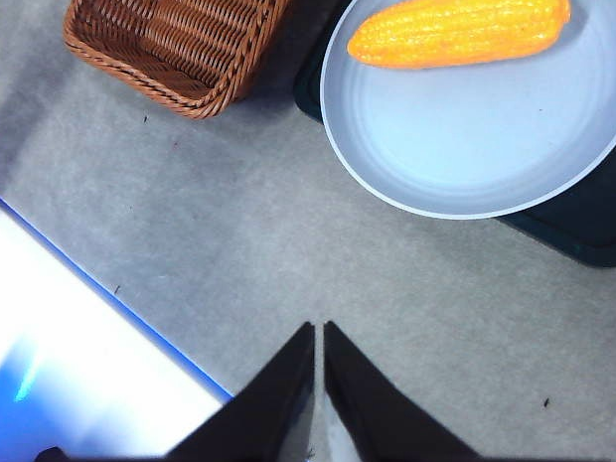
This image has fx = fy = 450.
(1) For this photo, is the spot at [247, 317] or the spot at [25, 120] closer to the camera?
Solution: the spot at [247, 317]
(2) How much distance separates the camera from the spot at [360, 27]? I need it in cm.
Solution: about 31.7 cm
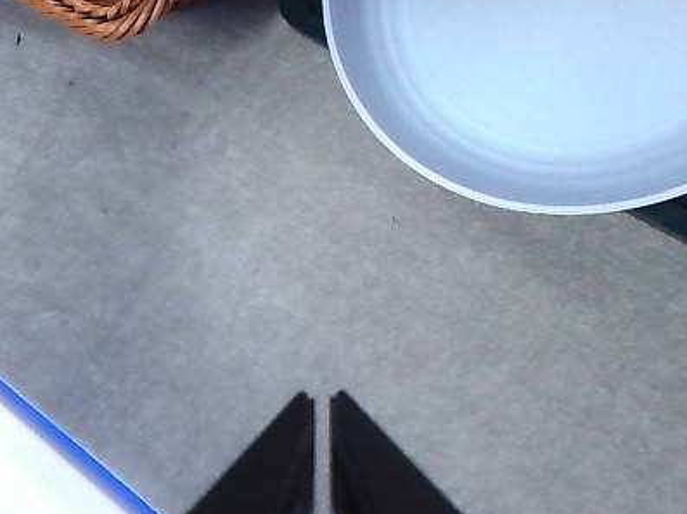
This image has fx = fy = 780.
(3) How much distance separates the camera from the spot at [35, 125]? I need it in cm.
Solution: about 40.1 cm
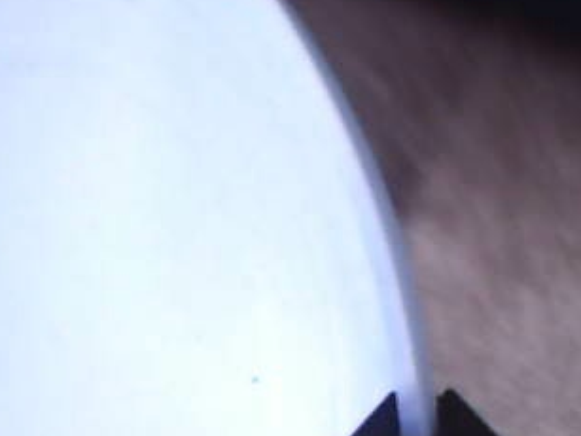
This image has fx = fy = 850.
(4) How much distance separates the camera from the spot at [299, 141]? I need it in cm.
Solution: about 14.2 cm
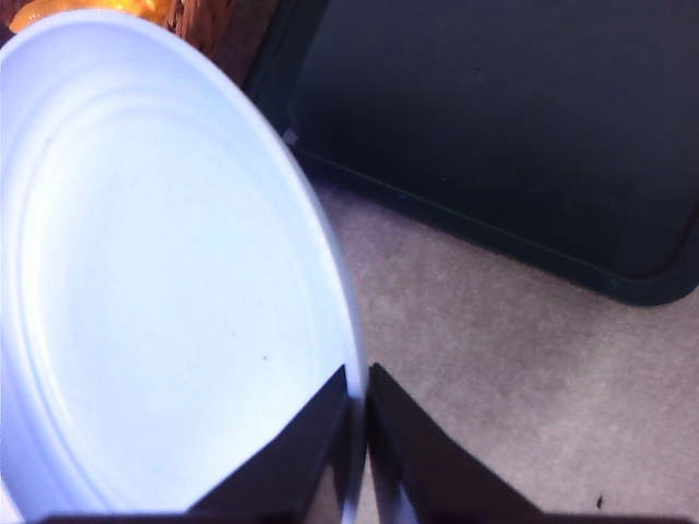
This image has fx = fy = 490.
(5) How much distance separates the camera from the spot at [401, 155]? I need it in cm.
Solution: about 26.9 cm
